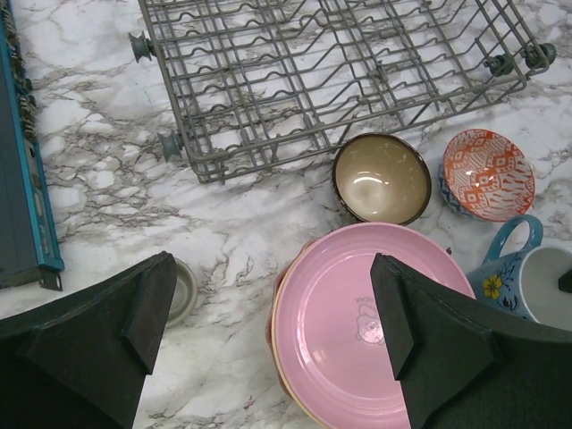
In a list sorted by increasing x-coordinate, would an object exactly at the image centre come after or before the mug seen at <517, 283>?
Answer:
before
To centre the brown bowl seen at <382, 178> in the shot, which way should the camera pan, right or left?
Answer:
right
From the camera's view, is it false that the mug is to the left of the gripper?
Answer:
yes
